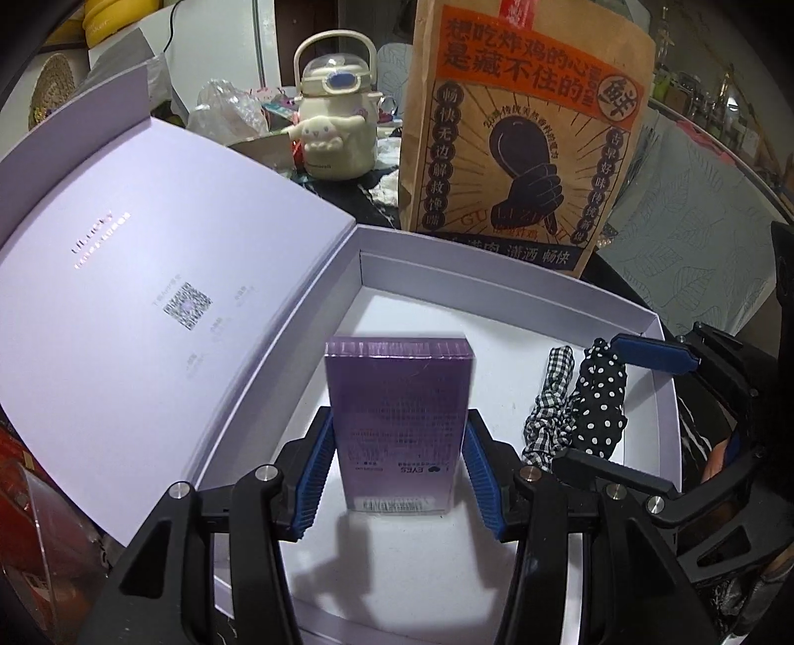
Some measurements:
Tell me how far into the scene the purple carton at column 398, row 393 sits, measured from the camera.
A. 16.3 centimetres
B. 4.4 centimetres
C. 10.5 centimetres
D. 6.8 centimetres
C
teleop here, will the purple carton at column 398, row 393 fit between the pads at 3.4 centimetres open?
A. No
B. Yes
A
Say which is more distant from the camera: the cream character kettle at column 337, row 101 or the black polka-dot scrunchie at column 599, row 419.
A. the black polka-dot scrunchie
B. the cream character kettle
B
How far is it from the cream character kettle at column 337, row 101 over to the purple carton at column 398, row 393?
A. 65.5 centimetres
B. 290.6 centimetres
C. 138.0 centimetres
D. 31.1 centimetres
D
